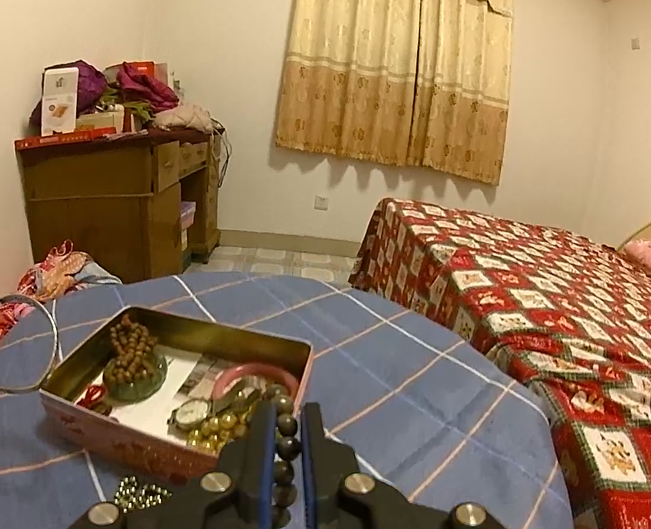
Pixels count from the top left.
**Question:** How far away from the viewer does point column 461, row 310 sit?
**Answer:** Approx. 66 cm.

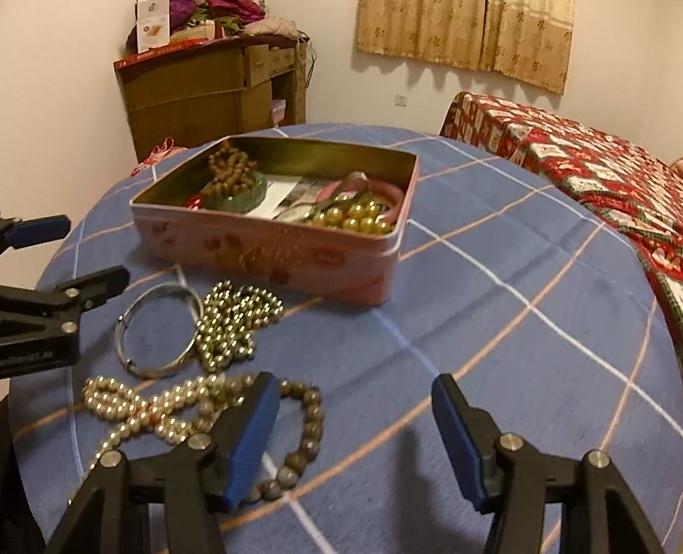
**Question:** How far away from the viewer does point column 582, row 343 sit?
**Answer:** Approx. 16 cm.

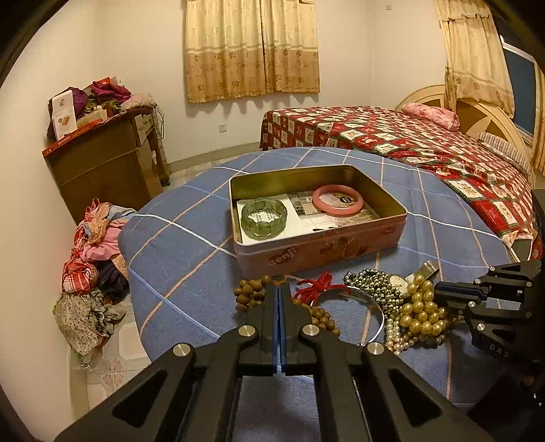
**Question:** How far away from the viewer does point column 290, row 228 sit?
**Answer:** Approx. 27 cm.

